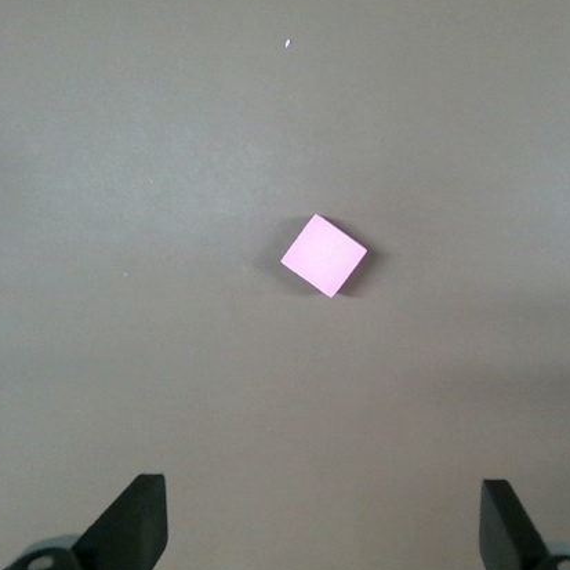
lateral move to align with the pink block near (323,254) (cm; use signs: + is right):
-2.4
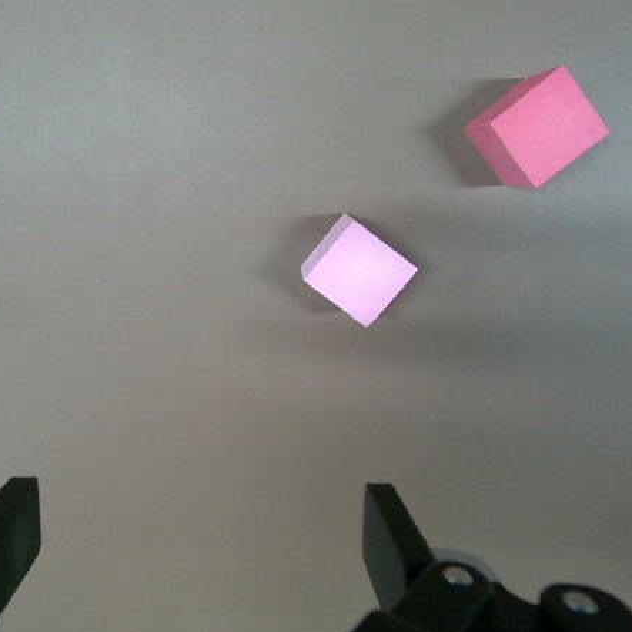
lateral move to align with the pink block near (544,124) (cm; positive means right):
+22.7
